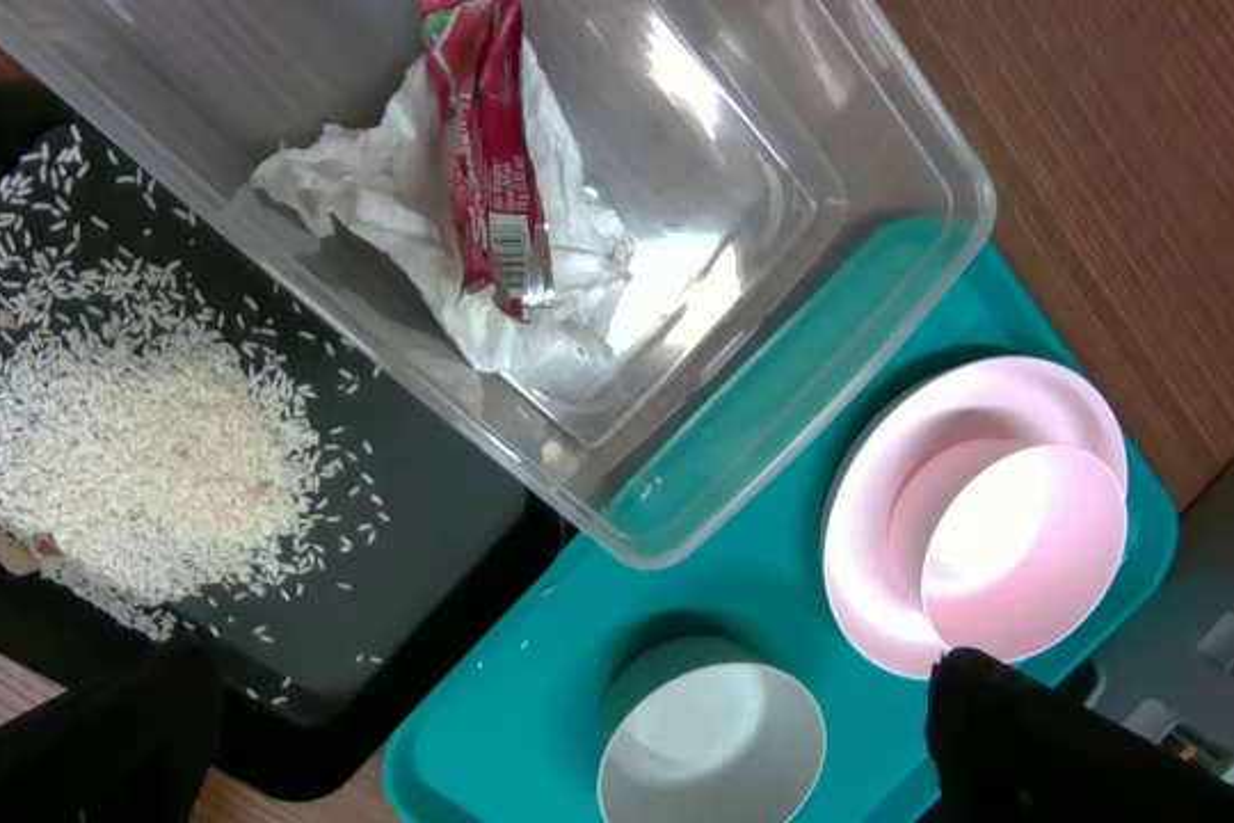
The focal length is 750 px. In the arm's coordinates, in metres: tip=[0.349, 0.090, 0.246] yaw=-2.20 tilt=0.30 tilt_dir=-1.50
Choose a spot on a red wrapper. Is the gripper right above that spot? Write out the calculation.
Red wrapper: pixel (481, 92)
Going straight down, the gripper lands at: (451, 360)
Offset right in the picture ≈ 0.013 m
Offset up in the picture ≈ 0.100 m
Picture right, in the arm's axes = (cos(yaw), sin(yaw)) = (cos(-2.20), sin(-2.20)) = (-0.589, -0.808)
Picture up, in the arm's axes = (-sin(yaw), cos(yaw)) = (0.808, -0.589)
Move = offset right × picture right + offset up × picture up = 0.013 × (-0.589, -0.808) + 0.100 × (0.808, -0.589) = (0.073, -0.069) m
Target = tip + move = (0.349, 0.090) + (0.073, -0.069) = (0.422, 0.021) m
Distance to move = √(0.073² + (-0.069)²) = 0.100 m
Lined up (within 0.02 m)? 0.100 ≥ 0.02, so no
